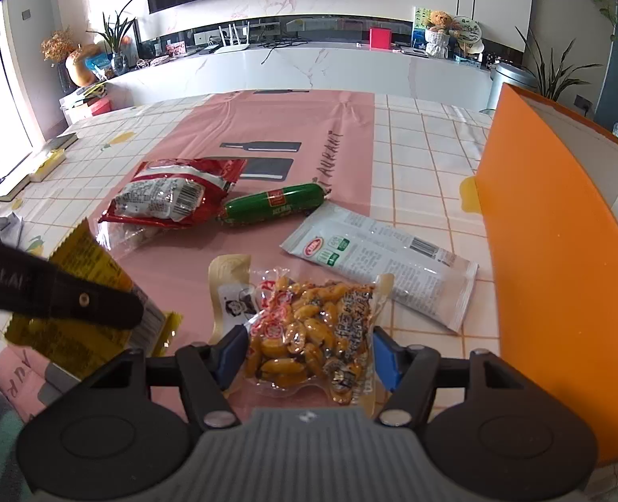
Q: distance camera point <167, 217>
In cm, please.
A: ~21.4 cm
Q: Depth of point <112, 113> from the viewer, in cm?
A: ~52.9 cm
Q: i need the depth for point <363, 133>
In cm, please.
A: ~35.2 cm
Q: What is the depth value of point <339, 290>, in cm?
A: ~14.5 cm
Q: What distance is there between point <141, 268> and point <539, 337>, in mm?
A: ~276 mm
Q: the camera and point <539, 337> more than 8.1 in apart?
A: nope
